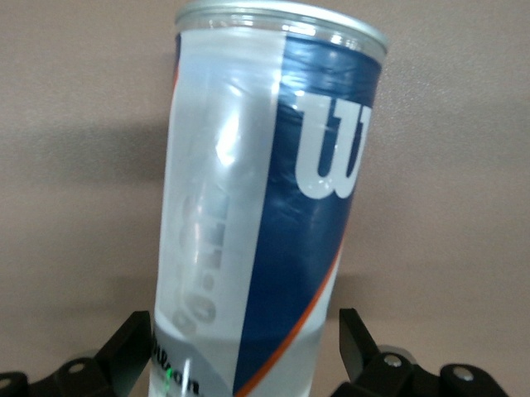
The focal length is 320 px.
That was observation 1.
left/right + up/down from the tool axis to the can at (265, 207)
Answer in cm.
Right: 1.0 centimetres / up: 6.4 centimetres
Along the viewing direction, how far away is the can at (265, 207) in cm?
10.1 centimetres
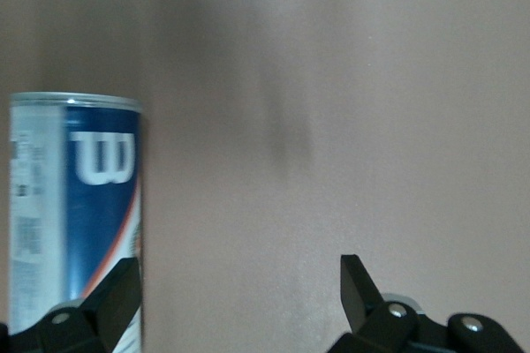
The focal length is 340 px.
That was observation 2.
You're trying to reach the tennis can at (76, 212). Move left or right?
Left
